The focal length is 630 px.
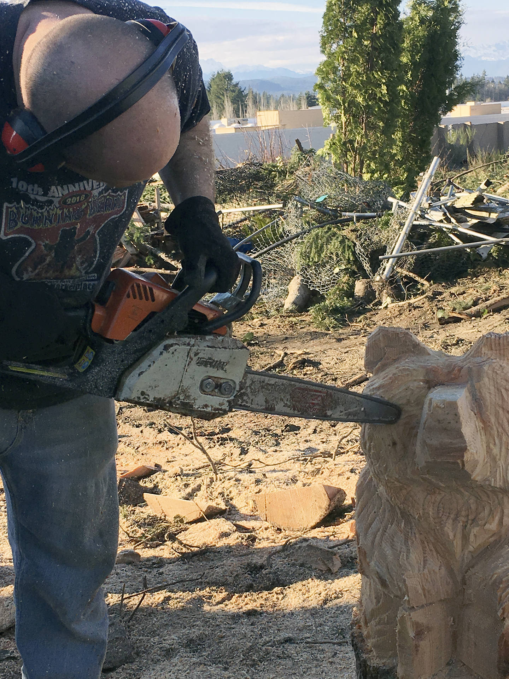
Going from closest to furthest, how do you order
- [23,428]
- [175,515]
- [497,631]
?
[497,631] → [23,428] → [175,515]

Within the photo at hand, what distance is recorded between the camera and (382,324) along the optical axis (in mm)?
6965

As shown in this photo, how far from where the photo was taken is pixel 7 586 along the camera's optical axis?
2.97m

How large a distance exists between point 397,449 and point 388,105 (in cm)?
923

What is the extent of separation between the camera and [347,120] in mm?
9836

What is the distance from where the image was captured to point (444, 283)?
7.61 m

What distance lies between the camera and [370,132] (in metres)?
9.86

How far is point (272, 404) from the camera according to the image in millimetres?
1697

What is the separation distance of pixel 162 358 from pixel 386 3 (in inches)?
383

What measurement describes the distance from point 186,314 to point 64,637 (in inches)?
44.9

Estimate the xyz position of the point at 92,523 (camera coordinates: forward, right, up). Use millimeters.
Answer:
(1999, -514, -585)

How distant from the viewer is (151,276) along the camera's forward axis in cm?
169

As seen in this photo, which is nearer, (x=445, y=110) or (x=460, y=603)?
(x=460, y=603)

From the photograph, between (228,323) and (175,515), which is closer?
(228,323)

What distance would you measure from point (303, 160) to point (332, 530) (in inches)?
429

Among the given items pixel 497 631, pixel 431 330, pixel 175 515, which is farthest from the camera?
pixel 431 330

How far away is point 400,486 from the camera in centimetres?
159

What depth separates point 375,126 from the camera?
984 cm

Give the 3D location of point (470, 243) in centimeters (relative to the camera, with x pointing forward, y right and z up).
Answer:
(665, 228, 101)

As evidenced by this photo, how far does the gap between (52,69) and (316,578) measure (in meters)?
2.35

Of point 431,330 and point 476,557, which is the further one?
point 431,330

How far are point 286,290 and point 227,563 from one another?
18.1 feet

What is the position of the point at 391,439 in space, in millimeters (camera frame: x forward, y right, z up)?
(1587, 346, -251)
